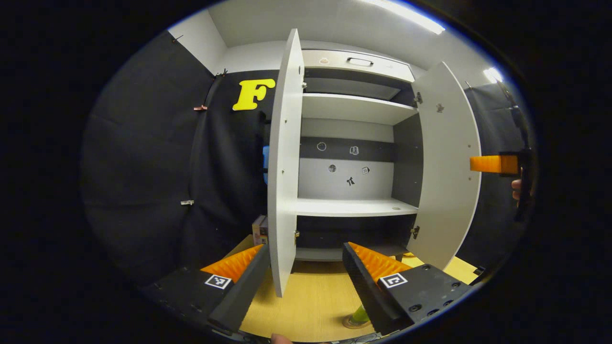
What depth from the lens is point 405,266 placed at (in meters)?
0.079

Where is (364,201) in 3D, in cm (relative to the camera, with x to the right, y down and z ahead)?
(27.5, 14.4, 66.7)

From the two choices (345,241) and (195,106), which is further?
(195,106)

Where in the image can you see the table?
[311,306]

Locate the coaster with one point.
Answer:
[357, 326]

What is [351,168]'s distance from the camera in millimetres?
761

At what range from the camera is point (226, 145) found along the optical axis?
3.001 feet

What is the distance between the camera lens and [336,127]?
75.6cm

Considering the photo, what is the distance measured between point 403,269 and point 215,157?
109.0cm

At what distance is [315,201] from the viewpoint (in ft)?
2.147

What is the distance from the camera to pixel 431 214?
0.376 metres

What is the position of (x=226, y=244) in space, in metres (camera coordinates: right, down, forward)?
(-0.590, 0.600, 0.932)

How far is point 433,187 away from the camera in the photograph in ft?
1.279

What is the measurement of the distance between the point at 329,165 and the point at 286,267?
58.5 cm

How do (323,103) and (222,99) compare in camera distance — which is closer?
(323,103)

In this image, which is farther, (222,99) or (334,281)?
(222,99)

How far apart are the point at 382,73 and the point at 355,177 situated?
596mm

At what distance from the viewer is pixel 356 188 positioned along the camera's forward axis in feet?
2.506

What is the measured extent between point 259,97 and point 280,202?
1022 mm
